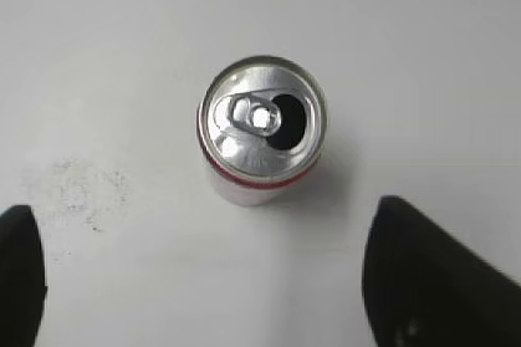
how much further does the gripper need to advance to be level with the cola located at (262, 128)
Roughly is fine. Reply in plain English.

Estimated 125 millimetres.

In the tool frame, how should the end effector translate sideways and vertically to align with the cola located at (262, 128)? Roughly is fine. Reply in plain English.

In the end effector's frame, pointing the fingers straight at the cola located at (262, 128) calls for a shift of 25 millimetres to the right and 31 millimetres down.

